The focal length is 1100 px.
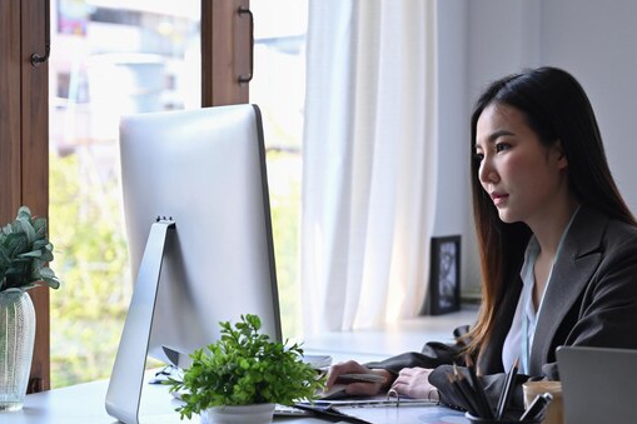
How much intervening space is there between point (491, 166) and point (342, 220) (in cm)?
128

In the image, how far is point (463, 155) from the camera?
4.13 m

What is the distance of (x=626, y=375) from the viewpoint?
4.20 ft

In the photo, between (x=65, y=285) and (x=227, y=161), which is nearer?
(x=227, y=161)

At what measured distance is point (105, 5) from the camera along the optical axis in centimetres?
276

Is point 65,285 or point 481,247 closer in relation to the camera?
point 481,247

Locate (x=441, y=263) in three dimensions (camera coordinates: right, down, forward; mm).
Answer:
(425, 178, 3837)

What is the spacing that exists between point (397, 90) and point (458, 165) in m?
0.58

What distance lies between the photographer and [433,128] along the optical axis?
378 cm

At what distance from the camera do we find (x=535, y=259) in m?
2.15

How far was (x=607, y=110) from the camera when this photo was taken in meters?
3.96

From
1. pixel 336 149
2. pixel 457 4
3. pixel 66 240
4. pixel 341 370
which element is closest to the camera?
pixel 341 370

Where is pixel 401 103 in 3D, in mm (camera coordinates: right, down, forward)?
(274, -361, 3668)

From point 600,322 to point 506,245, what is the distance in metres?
0.44

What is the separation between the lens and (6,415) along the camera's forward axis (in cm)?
192

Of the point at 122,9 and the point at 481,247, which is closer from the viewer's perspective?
the point at 481,247

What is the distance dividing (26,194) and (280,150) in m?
1.25

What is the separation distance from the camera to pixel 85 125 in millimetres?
2714

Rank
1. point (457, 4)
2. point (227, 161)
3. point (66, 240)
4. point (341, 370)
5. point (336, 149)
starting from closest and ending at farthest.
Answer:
1. point (227, 161)
2. point (341, 370)
3. point (66, 240)
4. point (336, 149)
5. point (457, 4)

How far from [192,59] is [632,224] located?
1.47m

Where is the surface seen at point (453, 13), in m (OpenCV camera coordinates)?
(0.49, -0.72, 4.02)

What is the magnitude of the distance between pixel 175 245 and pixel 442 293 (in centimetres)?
210

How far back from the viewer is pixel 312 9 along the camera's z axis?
3261 mm
